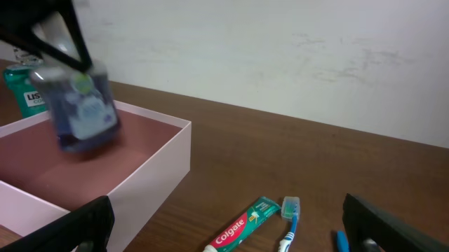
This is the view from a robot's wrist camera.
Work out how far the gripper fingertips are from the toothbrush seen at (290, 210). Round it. About 10 in.
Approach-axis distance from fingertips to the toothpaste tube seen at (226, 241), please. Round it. About 4 in.
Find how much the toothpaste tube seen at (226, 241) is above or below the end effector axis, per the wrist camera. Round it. 6 in down.
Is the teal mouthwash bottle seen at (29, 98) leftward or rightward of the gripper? Left.
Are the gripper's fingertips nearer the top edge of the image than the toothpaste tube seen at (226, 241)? Yes.
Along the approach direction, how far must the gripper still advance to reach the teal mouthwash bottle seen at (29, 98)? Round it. About 11 in.
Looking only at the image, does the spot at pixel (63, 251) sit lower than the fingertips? Yes.
